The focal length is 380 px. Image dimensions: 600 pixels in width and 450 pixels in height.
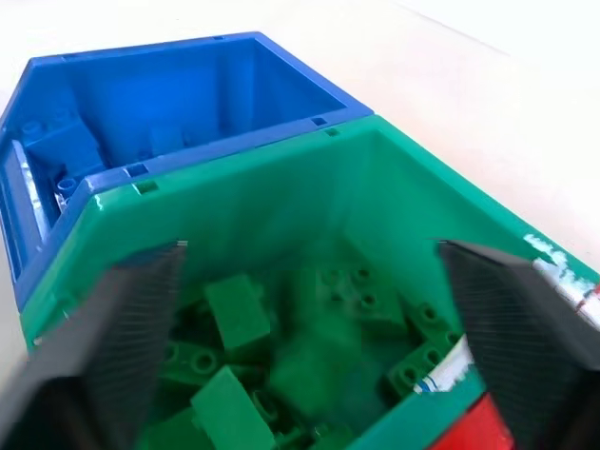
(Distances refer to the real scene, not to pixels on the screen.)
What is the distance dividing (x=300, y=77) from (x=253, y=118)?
2.55 inches

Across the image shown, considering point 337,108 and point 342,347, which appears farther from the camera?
point 337,108

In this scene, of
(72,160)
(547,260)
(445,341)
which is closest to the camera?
(547,260)

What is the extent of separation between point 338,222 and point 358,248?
1.9cm

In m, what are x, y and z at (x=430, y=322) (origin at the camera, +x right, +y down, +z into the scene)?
(0.061, 0.046, 0.177)

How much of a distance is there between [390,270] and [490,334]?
124 millimetres

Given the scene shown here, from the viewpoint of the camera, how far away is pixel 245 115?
276 millimetres

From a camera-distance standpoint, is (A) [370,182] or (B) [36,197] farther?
(A) [370,182]

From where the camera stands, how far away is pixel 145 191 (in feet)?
0.441

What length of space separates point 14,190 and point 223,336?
12.4 centimetres

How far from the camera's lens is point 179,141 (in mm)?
249

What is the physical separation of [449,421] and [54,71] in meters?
0.234

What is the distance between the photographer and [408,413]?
0.340 ft

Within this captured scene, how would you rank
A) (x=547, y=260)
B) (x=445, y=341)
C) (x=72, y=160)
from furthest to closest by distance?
(x=72, y=160), (x=445, y=341), (x=547, y=260)

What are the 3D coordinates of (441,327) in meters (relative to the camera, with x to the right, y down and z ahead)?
(0.067, 0.049, 0.178)

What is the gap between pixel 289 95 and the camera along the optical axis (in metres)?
0.236

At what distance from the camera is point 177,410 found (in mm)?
144

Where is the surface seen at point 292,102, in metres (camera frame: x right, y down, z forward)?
(-0.005, -0.077, 0.235)

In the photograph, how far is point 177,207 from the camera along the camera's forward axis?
14.4 cm

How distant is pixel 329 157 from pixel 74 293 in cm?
12.0

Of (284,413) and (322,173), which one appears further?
(322,173)

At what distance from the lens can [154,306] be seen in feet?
0.254

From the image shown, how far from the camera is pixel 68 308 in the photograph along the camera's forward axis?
131mm
